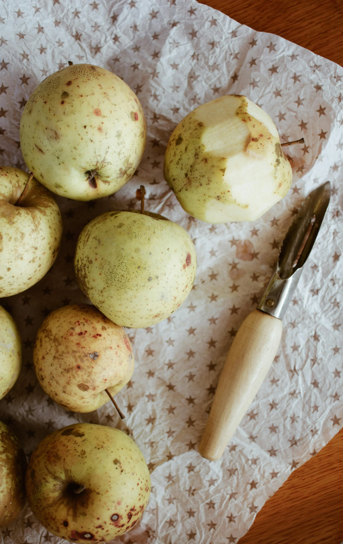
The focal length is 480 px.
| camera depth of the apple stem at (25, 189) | 10.5 in |
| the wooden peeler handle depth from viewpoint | 11.8 in |
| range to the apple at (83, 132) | 9.9 in |
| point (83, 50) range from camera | 12.7 in |
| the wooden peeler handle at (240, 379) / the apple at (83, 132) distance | 6.7 in |
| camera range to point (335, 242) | 12.7 in |
